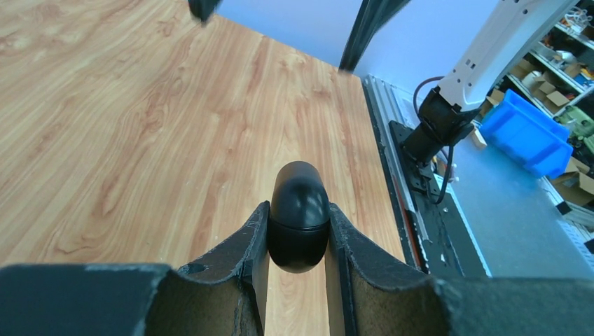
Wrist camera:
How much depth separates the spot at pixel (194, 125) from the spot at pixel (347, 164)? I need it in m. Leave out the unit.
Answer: 0.092
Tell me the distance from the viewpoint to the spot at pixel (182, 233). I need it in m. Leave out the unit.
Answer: 0.303
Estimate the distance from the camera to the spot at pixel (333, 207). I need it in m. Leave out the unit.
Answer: 0.130
